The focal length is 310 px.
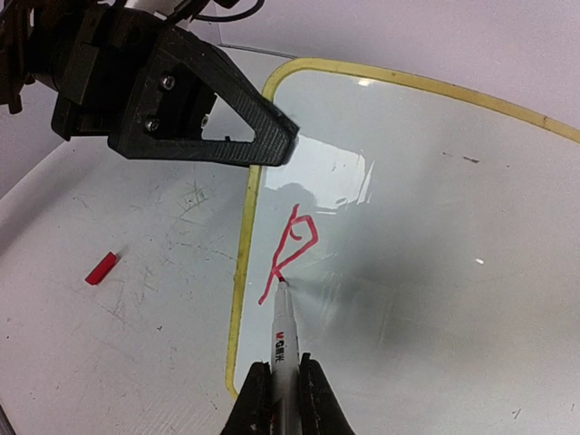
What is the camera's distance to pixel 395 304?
13.8 cm

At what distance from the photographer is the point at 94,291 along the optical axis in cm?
27.8

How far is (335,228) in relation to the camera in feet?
0.454

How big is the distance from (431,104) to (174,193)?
30.8 centimetres

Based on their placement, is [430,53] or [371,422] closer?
[371,422]

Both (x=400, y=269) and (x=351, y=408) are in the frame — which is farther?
(x=351, y=408)

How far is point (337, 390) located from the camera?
6.29 inches

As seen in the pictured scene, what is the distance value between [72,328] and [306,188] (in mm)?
277

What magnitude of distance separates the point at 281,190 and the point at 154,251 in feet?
0.703

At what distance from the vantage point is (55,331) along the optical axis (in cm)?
24.9

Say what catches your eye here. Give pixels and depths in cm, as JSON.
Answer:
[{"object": "white marker", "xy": [283, 349], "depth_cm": 9.8}, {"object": "board", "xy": [435, 199], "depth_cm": 12.1}]

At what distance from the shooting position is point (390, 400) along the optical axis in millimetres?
151

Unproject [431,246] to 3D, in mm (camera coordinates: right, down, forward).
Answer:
(65, 12, 126)

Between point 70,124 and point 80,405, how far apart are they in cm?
24.4

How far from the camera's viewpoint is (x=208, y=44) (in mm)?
120

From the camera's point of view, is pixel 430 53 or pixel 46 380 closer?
pixel 46 380

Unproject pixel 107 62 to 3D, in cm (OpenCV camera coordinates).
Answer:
(-7.6, -6.8, 10.9)

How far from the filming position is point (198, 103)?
153mm
